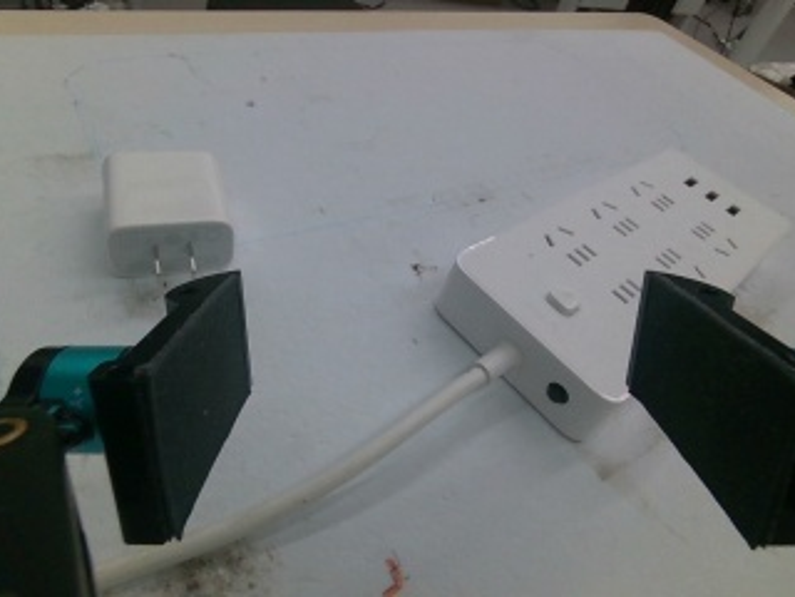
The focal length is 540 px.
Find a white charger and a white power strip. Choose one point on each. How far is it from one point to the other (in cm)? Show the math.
White charger: pixel (167, 215), depth ≈ 20.6 cm
White power strip: pixel (612, 267), depth ≈ 24.4 cm
Gap in the image plane ≈ 18.6 cm
Depth gap = 24.4 - 20.6 = 3.8 cm
Straight-line distance = √(gap in the image plane² + depth gap²) = √(18.6² + 3.8²) = 19.0 cm
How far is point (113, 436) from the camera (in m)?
0.069
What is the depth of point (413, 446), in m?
0.195
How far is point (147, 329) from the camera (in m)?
0.203
